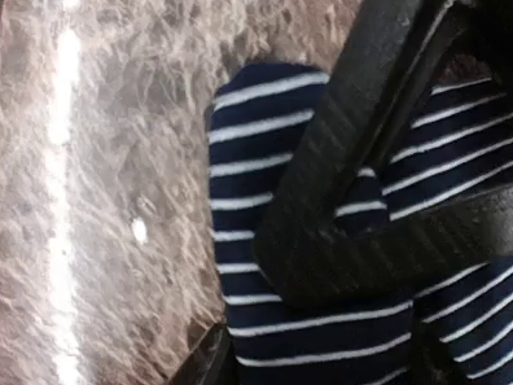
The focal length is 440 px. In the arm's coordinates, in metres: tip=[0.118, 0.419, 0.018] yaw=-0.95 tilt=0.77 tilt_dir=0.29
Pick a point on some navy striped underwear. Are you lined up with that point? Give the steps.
Navy striped underwear: at (323, 373)
Spot straight below the gripper: (314, 358)
Offset right in the picture ≈ -0.003 m
Offset up in the picture ≈ 0.001 m
Picture right, in the arm's axes = (cos(yaw), sin(yaw)) = (cos(-0.95), sin(-0.95)) = (0.582, -0.813)
Picture up, in the arm's axes = (-sin(yaw), cos(yaw)) = (0.813, 0.582)
Move = offset right · picture right + offset up · picture up = -0.003 · (0.582, -0.813) + 0.001 · (0.813, 0.582) = (-0.001, 0.003) m
New position = tip + move = (0.118, 0.419) + (-0.001, 0.003) = (0.117, 0.422) m
Distance to move = √((-0.001)² + 0.003²) = 0.003 m
Lined up (within 0.02 m)? 0.003 < 0.02, so yes
